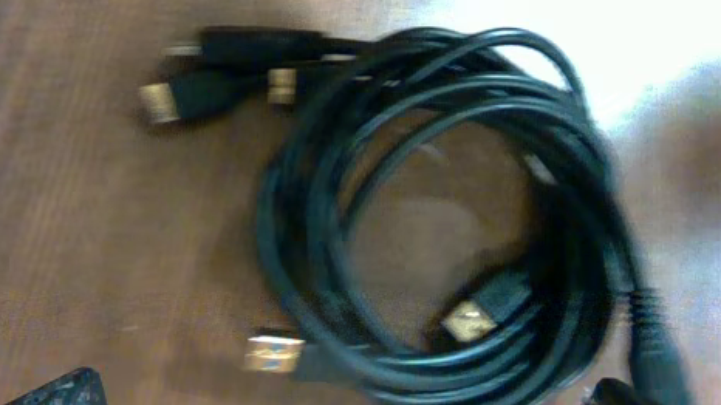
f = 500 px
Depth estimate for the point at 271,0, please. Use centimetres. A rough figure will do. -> 19 cm.
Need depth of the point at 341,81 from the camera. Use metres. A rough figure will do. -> 0.15 m.
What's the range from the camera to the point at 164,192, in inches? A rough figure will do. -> 7 in.
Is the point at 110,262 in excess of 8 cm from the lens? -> Yes.
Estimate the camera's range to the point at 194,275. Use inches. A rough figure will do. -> 7 in.
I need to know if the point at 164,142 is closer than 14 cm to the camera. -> No.
